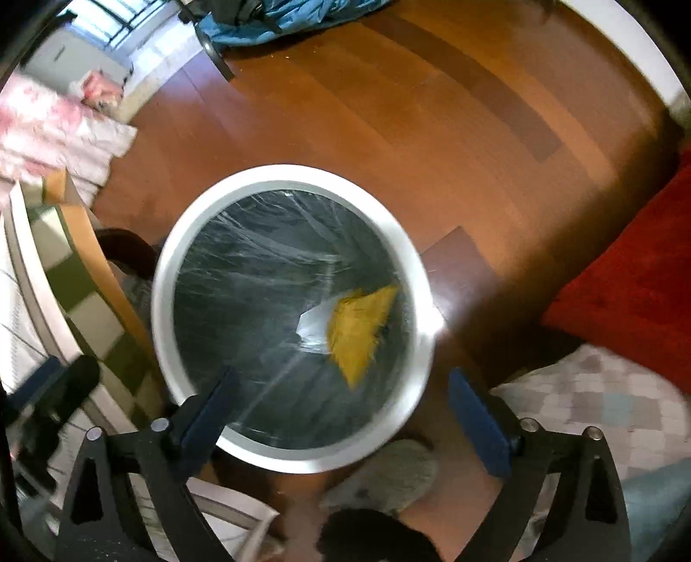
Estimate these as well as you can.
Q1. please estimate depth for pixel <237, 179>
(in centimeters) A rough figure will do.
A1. 19cm

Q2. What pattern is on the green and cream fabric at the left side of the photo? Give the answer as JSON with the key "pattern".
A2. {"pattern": "checked"}

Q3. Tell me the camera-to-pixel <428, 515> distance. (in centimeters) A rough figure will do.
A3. 41cm

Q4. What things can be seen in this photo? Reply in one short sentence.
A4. There is a lined round bin with a yellow item and a white item in it, a wooden floor, a red cloth, checked fabrics, a blue bundle, a pink and white cloth and a gripper.

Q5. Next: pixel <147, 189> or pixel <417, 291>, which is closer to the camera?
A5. pixel <417, 291>

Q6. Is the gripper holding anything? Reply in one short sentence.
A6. No, the gripper's jaws are open and nothing is held between them.

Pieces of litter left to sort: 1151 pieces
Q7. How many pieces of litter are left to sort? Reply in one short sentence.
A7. There are 1151 pieces of litter left to sort.

